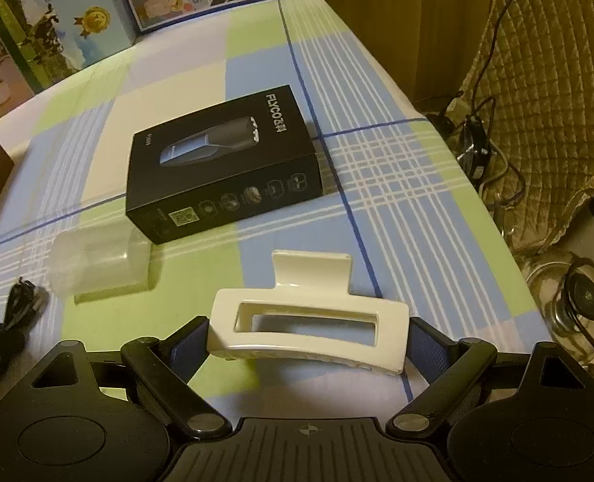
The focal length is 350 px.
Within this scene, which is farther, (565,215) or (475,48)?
(475,48)

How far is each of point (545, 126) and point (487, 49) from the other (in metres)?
0.22

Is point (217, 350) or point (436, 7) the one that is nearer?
point (217, 350)

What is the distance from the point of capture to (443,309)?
0.18 metres

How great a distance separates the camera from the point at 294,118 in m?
0.22

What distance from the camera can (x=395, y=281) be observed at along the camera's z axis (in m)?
0.20

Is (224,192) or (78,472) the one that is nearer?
(78,472)

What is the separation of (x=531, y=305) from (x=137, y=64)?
0.51 meters

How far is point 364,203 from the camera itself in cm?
22.9

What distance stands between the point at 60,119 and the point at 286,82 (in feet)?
1.02

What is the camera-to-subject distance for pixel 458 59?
719mm

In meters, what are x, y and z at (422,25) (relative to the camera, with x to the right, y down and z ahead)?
(0.273, -0.477, 0.631)

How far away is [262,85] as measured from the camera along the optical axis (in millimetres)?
319

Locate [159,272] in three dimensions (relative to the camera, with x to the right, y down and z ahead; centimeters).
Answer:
(-9.3, 2.2, 22.4)

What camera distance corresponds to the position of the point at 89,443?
0.150 ft

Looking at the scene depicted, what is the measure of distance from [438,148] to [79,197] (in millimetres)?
314

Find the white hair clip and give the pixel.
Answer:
[309,326]

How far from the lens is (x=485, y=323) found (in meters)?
0.17
